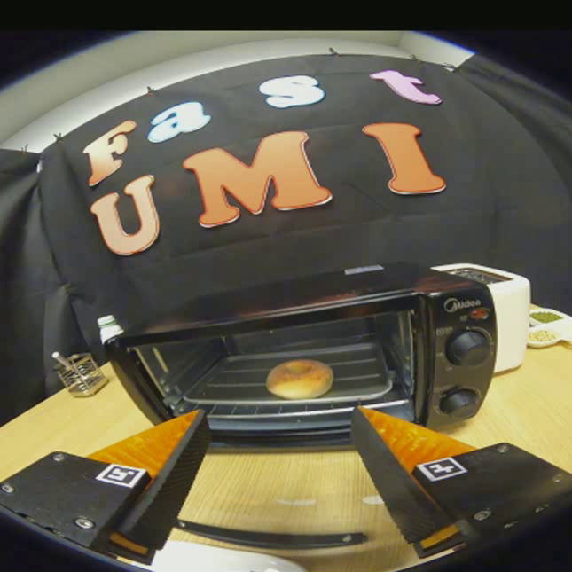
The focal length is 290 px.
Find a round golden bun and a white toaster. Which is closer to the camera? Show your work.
Round golden bun: at (298, 378), depth ≈ 29.5 cm
White toaster: at (506, 313), depth ≈ 25.7 cm
Depths: 25.7 < 29.5
Closer: white toaster
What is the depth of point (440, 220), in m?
0.637
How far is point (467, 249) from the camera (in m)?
0.649
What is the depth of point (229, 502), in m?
0.209
